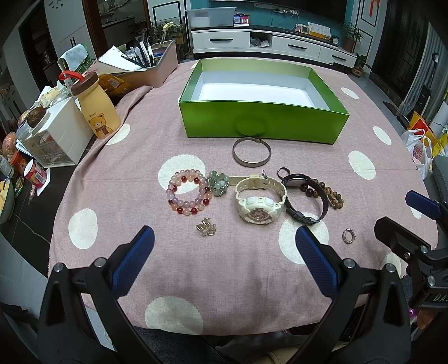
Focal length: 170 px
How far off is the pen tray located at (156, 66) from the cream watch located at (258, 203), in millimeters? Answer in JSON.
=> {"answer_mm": 419}
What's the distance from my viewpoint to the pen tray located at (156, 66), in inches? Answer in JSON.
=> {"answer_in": 13.9}
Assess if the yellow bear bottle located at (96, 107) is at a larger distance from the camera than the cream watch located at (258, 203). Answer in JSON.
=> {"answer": true}
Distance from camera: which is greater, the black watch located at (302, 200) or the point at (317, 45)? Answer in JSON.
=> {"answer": "point at (317, 45)"}
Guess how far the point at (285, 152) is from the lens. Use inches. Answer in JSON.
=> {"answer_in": 10.5}
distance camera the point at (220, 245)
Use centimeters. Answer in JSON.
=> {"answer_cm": 19.2}
